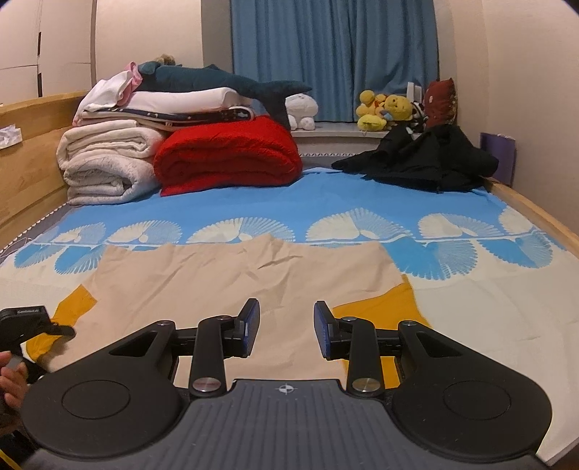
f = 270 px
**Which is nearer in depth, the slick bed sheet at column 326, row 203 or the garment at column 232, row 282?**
The garment is in front.

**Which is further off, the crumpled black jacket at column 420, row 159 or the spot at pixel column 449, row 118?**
The spot at pixel column 449, row 118, it's more distant.

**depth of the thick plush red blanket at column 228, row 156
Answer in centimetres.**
Looks like 94.5 centimetres.

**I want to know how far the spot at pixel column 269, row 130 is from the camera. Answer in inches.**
Roughly 38.9 inches.

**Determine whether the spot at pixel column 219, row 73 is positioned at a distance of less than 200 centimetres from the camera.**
Yes.

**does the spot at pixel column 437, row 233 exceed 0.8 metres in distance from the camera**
No.

